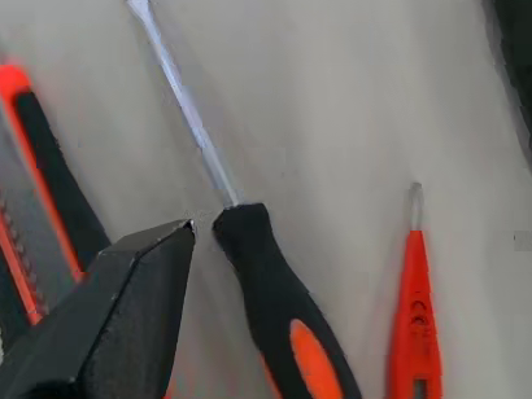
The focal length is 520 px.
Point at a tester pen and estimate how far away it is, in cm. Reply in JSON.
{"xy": [411, 354], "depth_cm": 17.5}
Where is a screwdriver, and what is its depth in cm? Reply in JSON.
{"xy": [256, 263], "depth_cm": 16.6}
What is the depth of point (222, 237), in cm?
17.0
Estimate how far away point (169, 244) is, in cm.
8.9
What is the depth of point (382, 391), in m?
0.178
